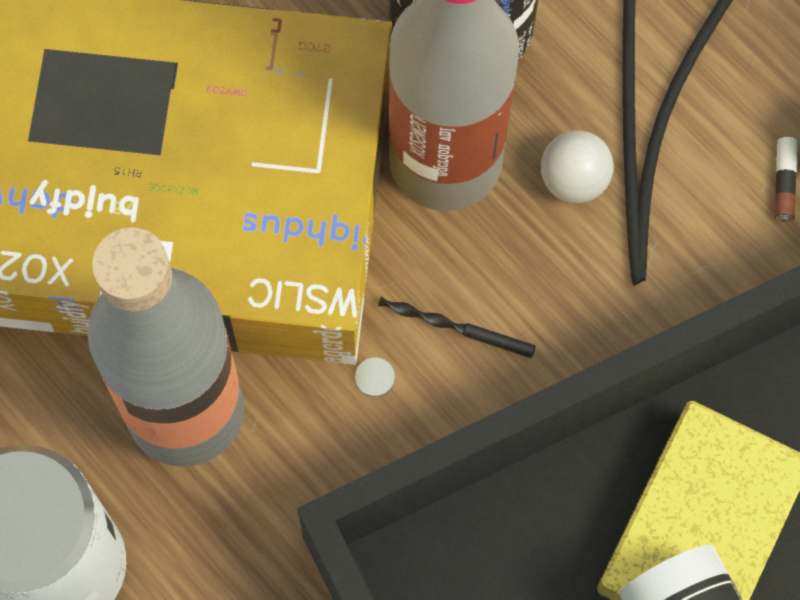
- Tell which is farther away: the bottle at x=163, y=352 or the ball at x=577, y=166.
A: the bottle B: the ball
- B: the ball
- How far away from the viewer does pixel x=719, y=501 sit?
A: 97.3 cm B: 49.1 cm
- A: 97.3 cm
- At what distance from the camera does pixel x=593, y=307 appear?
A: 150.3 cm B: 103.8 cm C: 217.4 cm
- B: 103.8 cm
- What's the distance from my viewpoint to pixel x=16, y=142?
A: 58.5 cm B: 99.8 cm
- B: 99.8 cm
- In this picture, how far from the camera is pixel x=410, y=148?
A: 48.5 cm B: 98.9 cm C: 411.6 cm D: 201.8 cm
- B: 98.9 cm
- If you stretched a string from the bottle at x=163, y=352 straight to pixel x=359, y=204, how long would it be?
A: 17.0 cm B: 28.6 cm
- A: 17.0 cm
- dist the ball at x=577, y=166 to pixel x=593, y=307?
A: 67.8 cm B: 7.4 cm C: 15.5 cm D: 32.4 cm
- B: 7.4 cm
